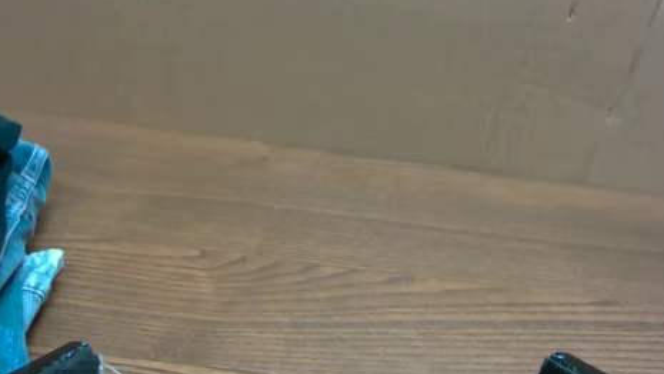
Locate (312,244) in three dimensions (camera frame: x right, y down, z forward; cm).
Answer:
(-1.9, 5.4, 42.9)

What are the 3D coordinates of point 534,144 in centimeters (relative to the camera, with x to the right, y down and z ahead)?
(27.1, -5.6, 62.7)

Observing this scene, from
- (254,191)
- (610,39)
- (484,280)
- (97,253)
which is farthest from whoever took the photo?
(610,39)

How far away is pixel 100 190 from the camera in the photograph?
0.456 meters

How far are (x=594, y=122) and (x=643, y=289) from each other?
0.254 metres

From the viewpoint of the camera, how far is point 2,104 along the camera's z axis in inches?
23.55

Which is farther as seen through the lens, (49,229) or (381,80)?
(381,80)

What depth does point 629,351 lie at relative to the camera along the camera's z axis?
362mm

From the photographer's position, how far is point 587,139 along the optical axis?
624mm

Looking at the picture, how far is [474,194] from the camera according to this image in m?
0.574

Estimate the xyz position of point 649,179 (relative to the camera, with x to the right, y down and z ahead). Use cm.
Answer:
(44.0, -1.1, 65.0)

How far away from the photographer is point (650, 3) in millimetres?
553

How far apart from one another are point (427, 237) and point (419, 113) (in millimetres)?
201

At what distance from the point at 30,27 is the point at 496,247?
0.595 metres

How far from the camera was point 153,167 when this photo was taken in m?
0.515

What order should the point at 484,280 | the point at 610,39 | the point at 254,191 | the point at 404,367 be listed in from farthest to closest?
the point at 610,39 > the point at 254,191 > the point at 484,280 > the point at 404,367

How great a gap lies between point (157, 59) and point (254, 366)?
0.423m

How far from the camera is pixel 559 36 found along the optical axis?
56.7 centimetres

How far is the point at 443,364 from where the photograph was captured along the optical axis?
322 mm

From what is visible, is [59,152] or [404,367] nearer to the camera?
[404,367]

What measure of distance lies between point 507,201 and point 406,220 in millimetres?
155

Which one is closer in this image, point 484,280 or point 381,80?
point 484,280

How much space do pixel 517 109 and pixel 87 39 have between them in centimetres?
54.4
